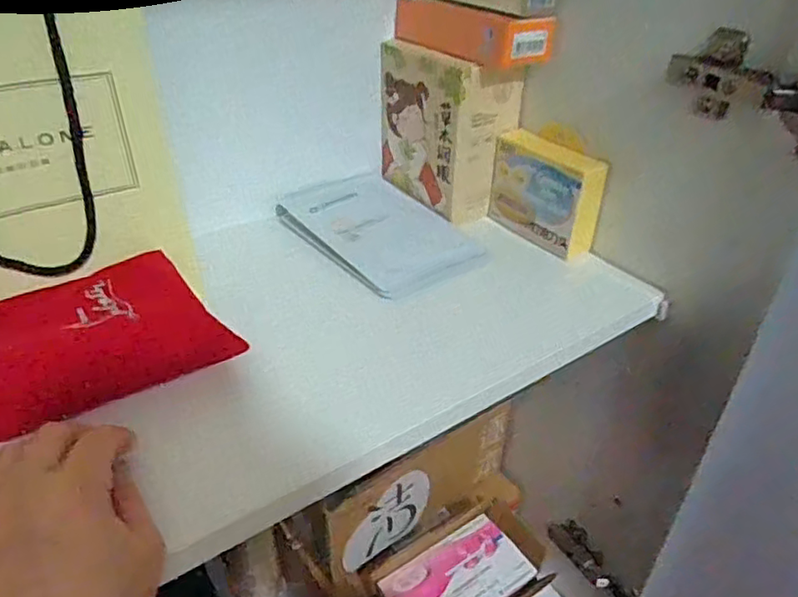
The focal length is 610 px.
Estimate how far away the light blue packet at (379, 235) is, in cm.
51.9
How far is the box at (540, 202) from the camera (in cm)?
49.9
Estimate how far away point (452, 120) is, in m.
0.498
